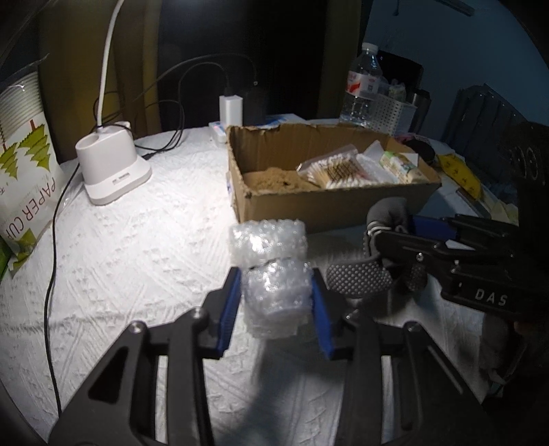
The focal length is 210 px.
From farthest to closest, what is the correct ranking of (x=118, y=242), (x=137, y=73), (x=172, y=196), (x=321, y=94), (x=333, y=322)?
(x=321, y=94) > (x=137, y=73) > (x=172, y=196) > (x=118, y=242) > (x=333, y=322)

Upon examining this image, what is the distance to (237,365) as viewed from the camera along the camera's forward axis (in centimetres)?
11.9

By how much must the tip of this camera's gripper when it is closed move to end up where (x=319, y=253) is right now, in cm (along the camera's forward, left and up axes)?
(6.6, -4.5, 0.5)

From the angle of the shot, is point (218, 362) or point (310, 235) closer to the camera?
point (218, 362)

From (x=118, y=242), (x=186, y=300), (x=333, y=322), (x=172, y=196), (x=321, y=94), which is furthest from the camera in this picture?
(x=321, y=94)

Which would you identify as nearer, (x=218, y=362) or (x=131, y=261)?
(x=218, y=362)

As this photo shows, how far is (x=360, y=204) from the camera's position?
0.19 meters

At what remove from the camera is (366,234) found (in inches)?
6.21

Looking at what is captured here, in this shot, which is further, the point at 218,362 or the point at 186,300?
the point at 186,300

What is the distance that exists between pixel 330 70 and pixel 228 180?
2.958 ft

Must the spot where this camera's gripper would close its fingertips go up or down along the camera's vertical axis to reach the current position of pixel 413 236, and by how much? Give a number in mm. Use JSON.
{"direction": "up", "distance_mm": 25}

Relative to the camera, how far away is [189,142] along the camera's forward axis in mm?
330

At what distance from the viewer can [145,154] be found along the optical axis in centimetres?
28.5

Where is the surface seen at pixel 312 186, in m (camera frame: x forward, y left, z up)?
(0.261, -0.050, 0.045)

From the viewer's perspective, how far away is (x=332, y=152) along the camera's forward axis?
26.0cm

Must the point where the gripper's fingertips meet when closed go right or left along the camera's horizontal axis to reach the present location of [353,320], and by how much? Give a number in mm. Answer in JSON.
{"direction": "right", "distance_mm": 32}

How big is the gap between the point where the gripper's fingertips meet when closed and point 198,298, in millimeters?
67

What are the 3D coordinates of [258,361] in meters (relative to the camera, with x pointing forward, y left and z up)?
(0.123, 0.010, -0.097)

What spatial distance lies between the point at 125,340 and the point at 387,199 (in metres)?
0.19

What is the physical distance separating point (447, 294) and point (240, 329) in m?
0.14

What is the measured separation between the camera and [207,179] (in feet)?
0.85

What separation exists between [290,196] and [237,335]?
0.11 m

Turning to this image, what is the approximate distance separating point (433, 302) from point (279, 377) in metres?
0.17

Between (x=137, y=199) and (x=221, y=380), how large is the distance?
21.9 cm

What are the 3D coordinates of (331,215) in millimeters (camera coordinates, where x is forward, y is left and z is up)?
(188, -53, 6)

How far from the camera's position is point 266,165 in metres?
0.27

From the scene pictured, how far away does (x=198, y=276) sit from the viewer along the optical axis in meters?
0.16
